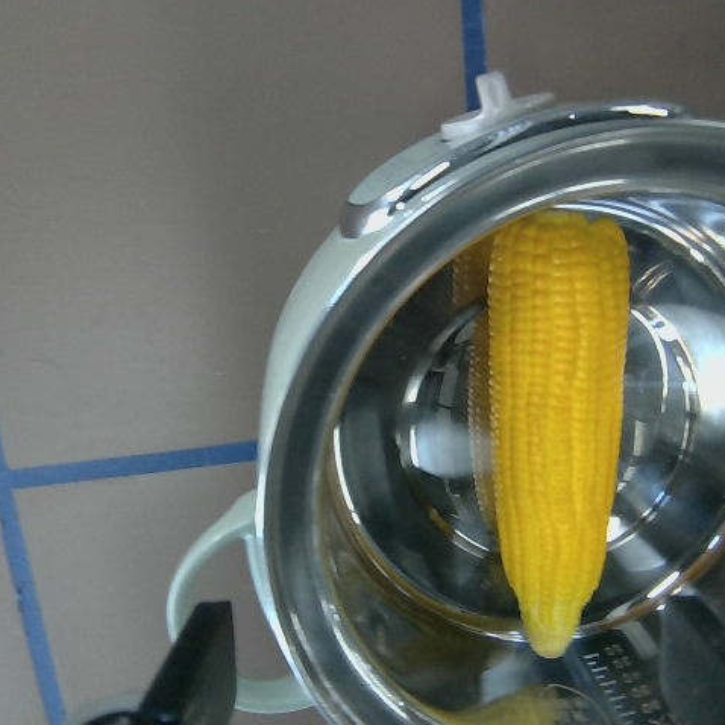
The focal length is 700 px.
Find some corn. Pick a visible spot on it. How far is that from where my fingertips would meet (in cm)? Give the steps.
Where the fingertips would meet: at (442, 615), depth ≈ 16.0 cm
Corn: at (560, 266), depth ≈ 23.6 cm
Forward = object depth − fingertip depth = 23.6 − 16.0 = 7.6 cm
Right of the fingertips ≈ 4.5 cm
Down from the fingertips ≈ -9.0 cm
Straight-line distance = √(forward² + right² + down²) = √(7.6² + 4.5² + (-9.0)²) = 12.6 cm
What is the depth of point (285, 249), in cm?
31.8
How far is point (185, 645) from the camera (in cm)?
12.6
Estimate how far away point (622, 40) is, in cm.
31.2
